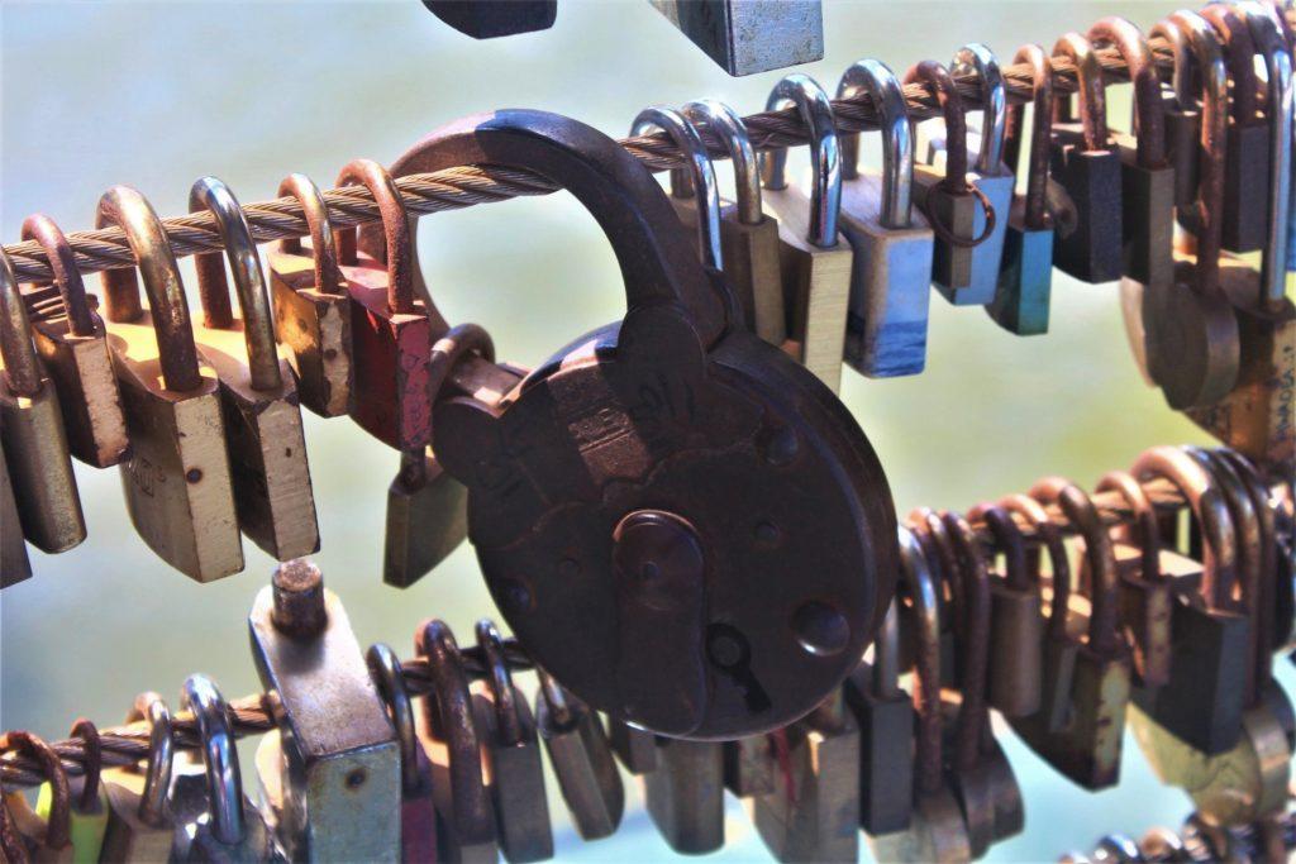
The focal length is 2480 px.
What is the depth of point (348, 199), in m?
0.457
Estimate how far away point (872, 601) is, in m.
0.462
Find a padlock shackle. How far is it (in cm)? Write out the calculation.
Location: (600, 195)
Edge pixels: (461, 119), (730, 292)
Apparent size = √((730 − 461)² + (292 − 119)²) = 320 px
True size ≈ 5.7 cm
Distance from the camera = focal length × true size / apparent size = 2480 × 5.7 / 320 = 44.2 cm
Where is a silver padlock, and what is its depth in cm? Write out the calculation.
Location: (884, 235)
Edge pixels: (873, 60), (892, 376)
Apparent size = √((892 − 873)² + (376 − 60)²) = 317 px
True size ≈ 6.4 cm
Distance from the camera = focal length × true size / apparent size = 2480 × 6.4 / 317 = 50.1 cm
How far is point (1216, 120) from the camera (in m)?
0.529
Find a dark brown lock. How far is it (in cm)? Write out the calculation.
Location: (637, 468)
Edge pixels: (511, 110), (771, 726)
Apparent size = √((771 − 511)² + (726 − 110)²) = 669 px
True size ≈ 12.5 cm
Distance from the camera = focal length × true size / apparent size = 2480 × 12.5 / 669 = 46.3 cm
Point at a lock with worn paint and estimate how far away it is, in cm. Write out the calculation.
Location: (168, 404)
Edge pixels: (122, 186), (204, 580)
Apparent size = √((204 − 122)² + (580 − 186)²) = 402 px
True size ≈ 7.2 cm
Distance from the camera = focal length × true size / apparent size = 2480 × 7.2 / 402 = 44.4 cm
